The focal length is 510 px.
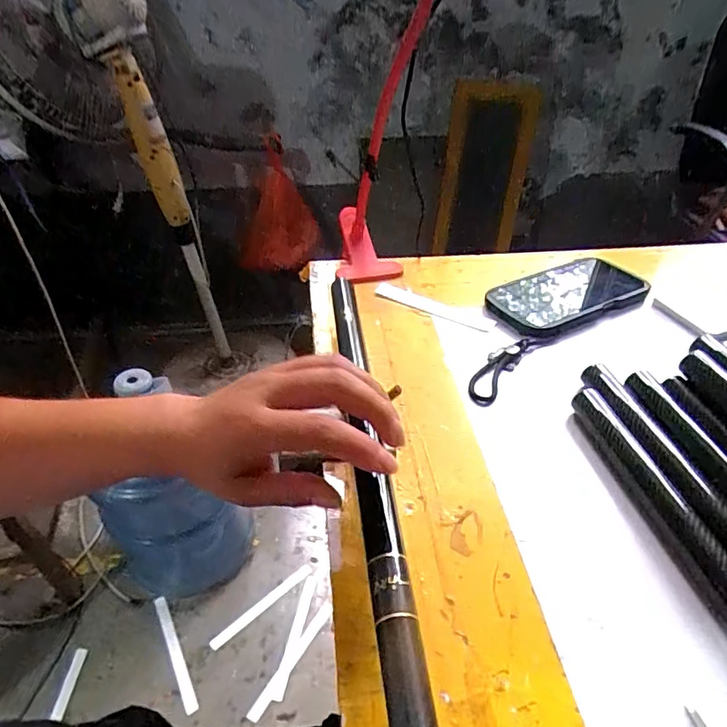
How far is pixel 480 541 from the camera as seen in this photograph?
311 mm

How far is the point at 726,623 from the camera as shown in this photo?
10.76 inches

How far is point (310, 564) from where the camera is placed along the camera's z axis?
1061 mm

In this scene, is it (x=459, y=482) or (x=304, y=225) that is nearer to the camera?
(x=459, y=482)

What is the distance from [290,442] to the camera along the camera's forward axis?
0.846 ft

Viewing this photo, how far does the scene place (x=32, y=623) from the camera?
0.945 meters

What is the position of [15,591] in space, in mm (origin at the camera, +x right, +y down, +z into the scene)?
(-690, 454, 1017)

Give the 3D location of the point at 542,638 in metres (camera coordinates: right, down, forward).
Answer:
(0.093, 0.143, 0.266)

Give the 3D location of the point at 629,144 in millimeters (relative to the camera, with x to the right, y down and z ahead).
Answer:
(784, -644, 1509)

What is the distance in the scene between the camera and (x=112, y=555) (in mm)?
1063

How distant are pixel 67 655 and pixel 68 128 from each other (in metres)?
1.027

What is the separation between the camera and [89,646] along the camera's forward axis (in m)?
0.930

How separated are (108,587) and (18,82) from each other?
40.12 inches

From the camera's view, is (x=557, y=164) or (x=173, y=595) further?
(x=557, y=164)

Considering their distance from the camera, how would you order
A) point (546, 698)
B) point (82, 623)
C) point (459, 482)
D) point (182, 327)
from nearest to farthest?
point (546, 698)
point (459, 482)
point (82, 623)
point (182, 327)

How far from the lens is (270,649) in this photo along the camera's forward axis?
3.055 feet

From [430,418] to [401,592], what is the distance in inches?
6.19

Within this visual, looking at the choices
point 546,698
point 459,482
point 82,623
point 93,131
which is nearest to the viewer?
point 546,698

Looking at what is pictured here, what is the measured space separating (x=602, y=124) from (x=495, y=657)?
1.499 metres

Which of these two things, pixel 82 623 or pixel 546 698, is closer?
pixel 546 698

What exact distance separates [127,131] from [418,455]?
106.8 cm

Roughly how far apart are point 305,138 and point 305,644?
4.253ft

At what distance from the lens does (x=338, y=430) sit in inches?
9.93
